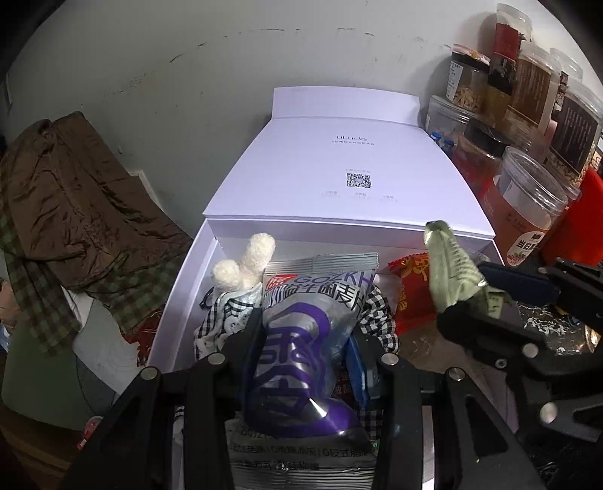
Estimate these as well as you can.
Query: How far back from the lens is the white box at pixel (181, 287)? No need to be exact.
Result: The white box at pixel (181, 287) sits about 13 cm away.
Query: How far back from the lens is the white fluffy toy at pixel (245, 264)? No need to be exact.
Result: The white fluffy toy at pixel (245, 264) sits about 13 cm away.
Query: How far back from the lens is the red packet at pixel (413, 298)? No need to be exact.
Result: The red packet at pixel (413, 298) sits about 12 cm away.
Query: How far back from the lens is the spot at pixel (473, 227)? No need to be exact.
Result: The spot at pixel (473, 227) sits about 14 cm away.
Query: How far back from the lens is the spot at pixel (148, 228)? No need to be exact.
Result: The spot at pixel (148, 228) sits about 53 cm away.
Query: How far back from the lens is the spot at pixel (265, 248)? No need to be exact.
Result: The spot at pixel (265, 248) sits about 13 cm away.
